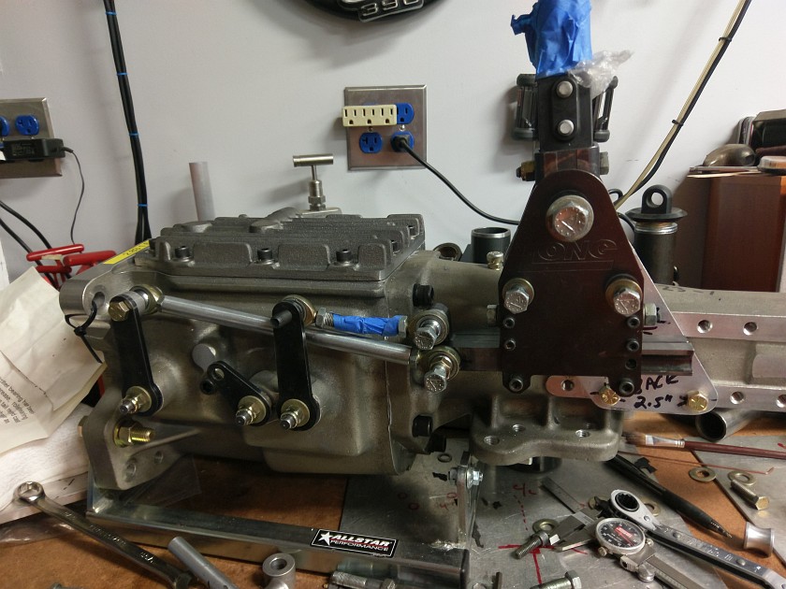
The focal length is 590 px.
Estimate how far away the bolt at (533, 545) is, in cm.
42.9
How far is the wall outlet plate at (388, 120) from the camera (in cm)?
84.0
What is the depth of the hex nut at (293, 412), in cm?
46.0
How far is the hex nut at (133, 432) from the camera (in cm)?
49.7
